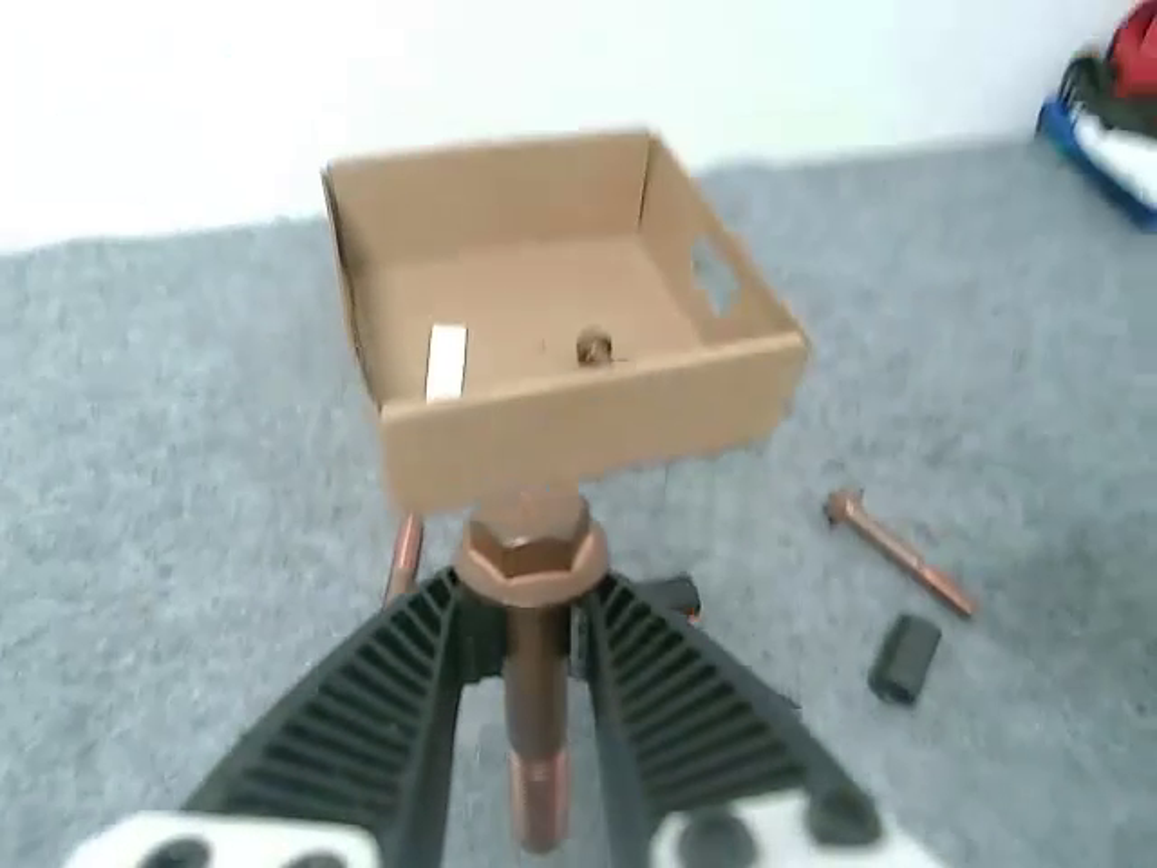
Input: Test: the cardboard box located at [528, 243] width greater than 20 inches? (yes/no)
Output: no
Input: How far is the copper bolt located at [845, 507] from where the picture was taken?
Output: 14.5 inches
Input: how far away is the copper bolt located at [845, 507] from the cardboard box located at [528, 243]
Output: 9.7 inches
